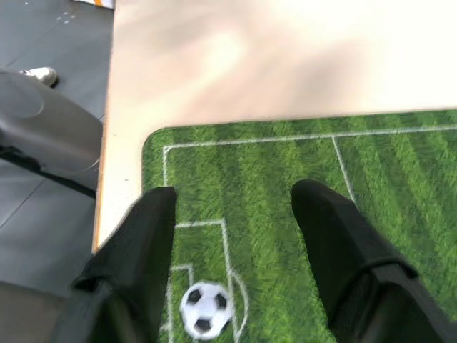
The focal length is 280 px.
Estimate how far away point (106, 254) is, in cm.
6.3
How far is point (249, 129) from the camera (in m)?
0.19
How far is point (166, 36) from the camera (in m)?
0.23
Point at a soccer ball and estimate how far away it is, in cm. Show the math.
Location: (206, 308)
Opposite edges: (184, 330), (225, 290)
Apparent size = √((225 - 184)² + (330 - 290)²) = 57 px
Real size ≈ 2.7 cm
Distance = focal length × real size / apparent size = 280 × 2.7 / 57 = 13.3 cm
